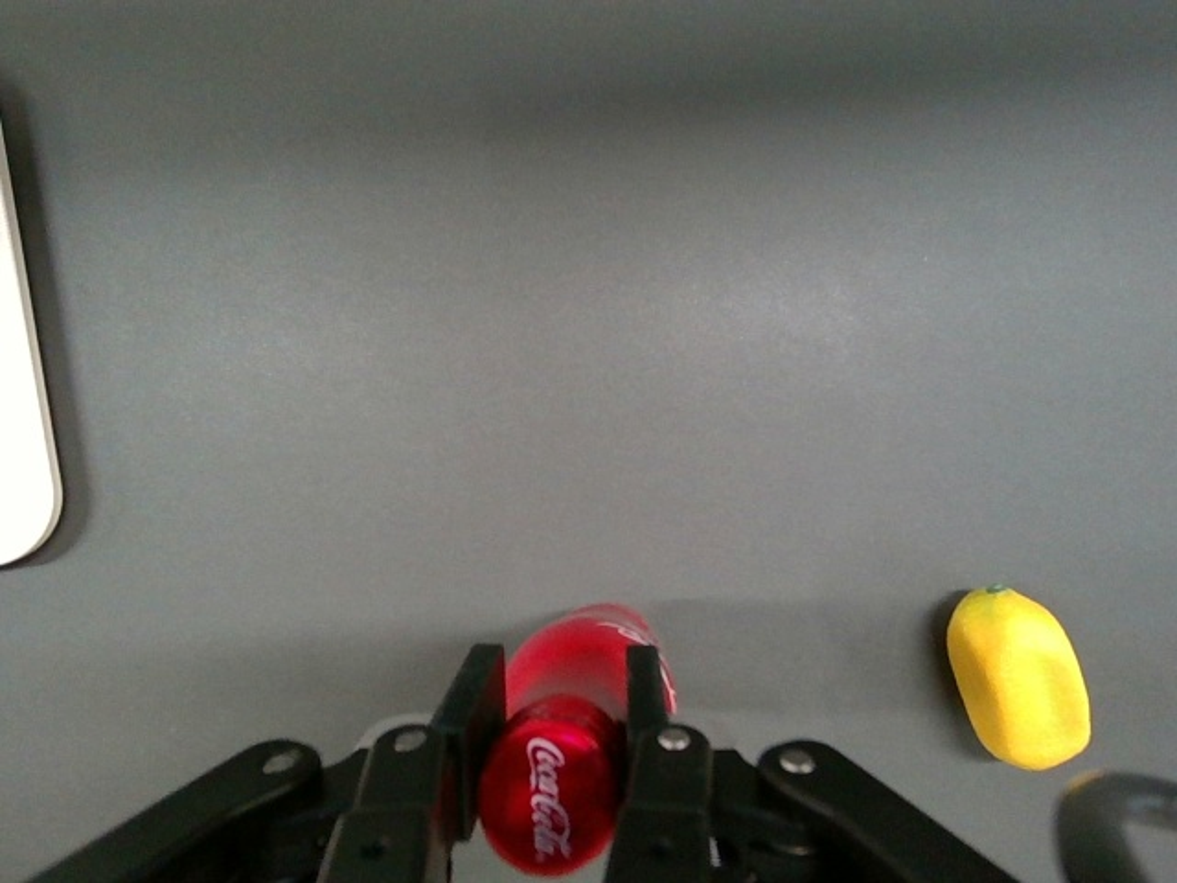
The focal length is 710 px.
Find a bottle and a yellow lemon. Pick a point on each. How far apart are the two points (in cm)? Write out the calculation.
Bottle: at (548, 790), depth ≈ 12.2 cm
Yellow lemon: at (1012, 653), depth ≈ 30.1 cm
Difference across the image ≈ 18.8 cm
Depth difference = 30.1 - 12.2 = 17.9 cm
Straight-line distance = √(difference across the image² + depth difference²) = √(18.8² + 17.9²) = 26.0 cm
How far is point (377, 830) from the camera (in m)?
0.08
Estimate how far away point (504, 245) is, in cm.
35.4
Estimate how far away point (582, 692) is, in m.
0.15
